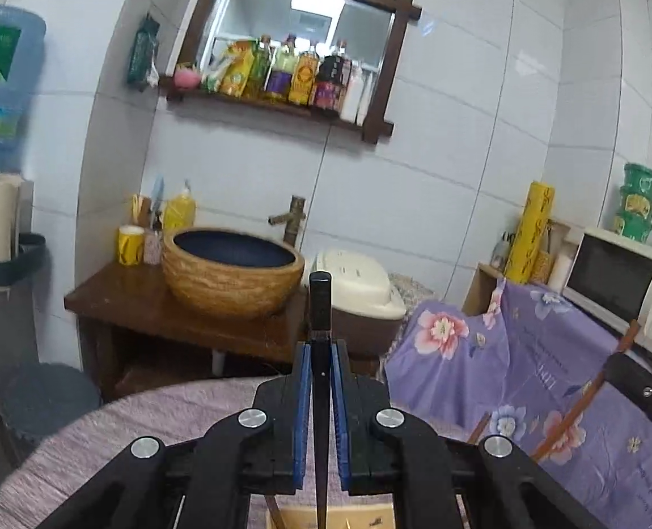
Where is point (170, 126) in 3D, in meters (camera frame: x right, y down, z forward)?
(-0.518, -0.463, 1.014)

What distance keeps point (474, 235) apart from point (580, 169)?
508 mm

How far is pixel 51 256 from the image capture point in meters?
0.697

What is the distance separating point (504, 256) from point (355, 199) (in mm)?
612

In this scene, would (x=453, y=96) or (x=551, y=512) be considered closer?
(x=551, y=512)

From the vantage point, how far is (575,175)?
1.022m

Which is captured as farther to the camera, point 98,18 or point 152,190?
point 152,190

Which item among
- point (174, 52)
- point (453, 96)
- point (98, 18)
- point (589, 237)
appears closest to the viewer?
point (98, 18)

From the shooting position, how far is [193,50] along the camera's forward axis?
0.928 metres

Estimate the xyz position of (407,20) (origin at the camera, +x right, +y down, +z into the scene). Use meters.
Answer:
(0.283, -0.839, 0.956)

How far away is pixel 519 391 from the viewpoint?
87.3cm

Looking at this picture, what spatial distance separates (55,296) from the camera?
72.8 cm

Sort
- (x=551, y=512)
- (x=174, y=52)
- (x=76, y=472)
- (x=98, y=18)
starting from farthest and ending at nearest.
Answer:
(x=174, y=52)
(x=98, y=18)
(x=76, y=472)
(x=551, y=512)

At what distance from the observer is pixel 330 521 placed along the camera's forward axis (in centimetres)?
23.5

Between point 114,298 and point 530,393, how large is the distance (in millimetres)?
1154

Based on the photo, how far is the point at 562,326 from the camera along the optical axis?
2.640ft

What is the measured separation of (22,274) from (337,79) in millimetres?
993

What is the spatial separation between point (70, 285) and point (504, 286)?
1.336m

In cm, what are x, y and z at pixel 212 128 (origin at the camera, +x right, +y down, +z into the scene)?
(-37.0, -44.5, 103.8)

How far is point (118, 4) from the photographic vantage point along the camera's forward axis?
53.8cm

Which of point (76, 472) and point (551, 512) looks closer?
point (551, 512)

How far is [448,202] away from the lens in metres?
1.210

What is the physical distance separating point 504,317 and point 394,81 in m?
0.884
